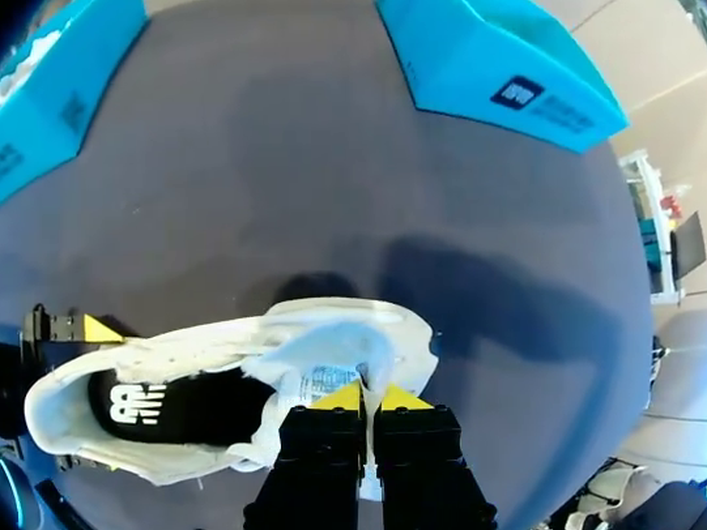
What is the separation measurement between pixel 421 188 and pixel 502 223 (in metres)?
0.105

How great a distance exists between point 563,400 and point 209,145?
20.17 inches

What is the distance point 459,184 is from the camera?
26.7cm

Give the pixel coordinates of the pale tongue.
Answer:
[328,379]

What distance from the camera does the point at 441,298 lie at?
0.784 feet

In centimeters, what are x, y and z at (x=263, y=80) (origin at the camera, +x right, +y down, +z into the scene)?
(-10.1, -20.2, 24.0)

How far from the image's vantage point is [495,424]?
9.01 inches

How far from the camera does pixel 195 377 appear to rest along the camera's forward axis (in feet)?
0.498

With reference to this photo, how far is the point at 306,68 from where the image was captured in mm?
254

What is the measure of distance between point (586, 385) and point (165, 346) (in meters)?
0.514

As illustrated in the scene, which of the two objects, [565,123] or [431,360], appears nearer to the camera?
[431,360]

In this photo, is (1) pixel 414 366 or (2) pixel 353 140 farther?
(2) pixel 353 140

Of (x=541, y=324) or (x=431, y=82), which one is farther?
(x=541, y=324)

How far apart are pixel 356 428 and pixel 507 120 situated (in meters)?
0.384

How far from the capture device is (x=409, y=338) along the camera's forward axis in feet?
0.551

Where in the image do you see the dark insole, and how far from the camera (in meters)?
(177, 409), 0.143 meters

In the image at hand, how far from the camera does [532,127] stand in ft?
0.978

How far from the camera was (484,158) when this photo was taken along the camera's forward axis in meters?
0.285

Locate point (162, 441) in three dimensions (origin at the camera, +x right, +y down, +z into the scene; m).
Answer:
(-0.136, 0.119, 0.127)
